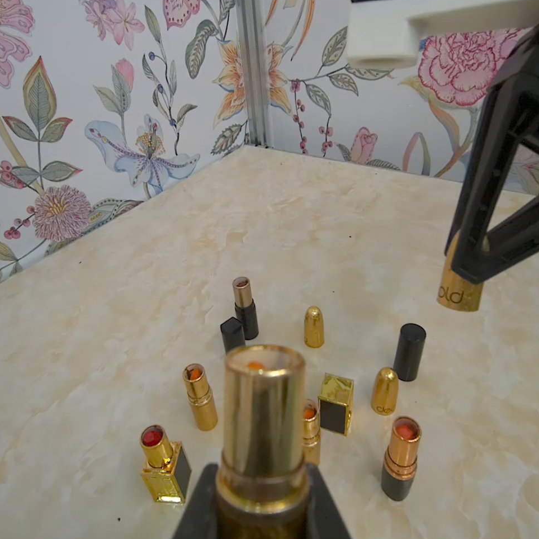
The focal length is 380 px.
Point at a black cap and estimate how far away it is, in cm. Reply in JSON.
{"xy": [410, 341], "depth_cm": 30.6}
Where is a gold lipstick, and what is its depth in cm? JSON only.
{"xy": [246, 530], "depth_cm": 7.1}
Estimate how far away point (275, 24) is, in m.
0.74
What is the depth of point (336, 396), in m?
0.28
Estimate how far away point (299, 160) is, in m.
0.73
